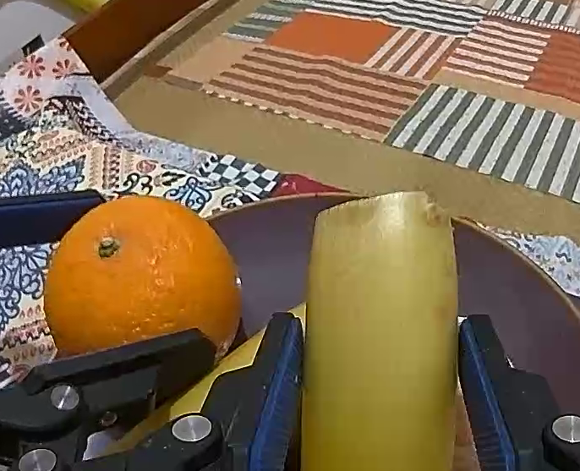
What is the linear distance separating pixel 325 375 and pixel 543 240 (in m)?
0.38

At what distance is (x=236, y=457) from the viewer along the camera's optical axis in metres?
0.08

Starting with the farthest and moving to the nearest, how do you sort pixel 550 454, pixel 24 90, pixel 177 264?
1. pixel 24 90
2. pixel 177 264
3. pixel 550 454

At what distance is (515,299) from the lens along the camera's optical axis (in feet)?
0.53

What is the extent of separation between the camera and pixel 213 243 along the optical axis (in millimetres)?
163

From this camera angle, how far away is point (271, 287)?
0.20m

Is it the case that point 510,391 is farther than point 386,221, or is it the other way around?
point 386,221

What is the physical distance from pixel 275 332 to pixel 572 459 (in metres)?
0.07

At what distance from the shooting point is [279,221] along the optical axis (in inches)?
8.12

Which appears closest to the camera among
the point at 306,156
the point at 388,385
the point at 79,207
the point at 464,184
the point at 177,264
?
the point at 388,385

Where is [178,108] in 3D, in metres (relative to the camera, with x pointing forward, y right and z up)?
(0.666, -0.149, 0.163)

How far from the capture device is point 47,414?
0.10 metres

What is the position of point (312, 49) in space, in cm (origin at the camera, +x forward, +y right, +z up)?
(70.4, 2.7, 26.0)

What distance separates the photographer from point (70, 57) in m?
0.67

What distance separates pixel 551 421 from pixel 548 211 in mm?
415

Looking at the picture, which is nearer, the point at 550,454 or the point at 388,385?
the point at 550,454

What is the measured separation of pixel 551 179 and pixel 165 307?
432 mm

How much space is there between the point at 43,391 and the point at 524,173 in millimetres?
474

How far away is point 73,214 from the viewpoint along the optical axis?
176 millimetres

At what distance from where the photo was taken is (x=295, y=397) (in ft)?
0.35

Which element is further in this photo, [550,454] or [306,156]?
[306,156]

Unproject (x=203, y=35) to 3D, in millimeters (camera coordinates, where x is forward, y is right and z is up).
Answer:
(807, -150, 323)

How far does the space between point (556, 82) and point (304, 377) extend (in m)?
0.59
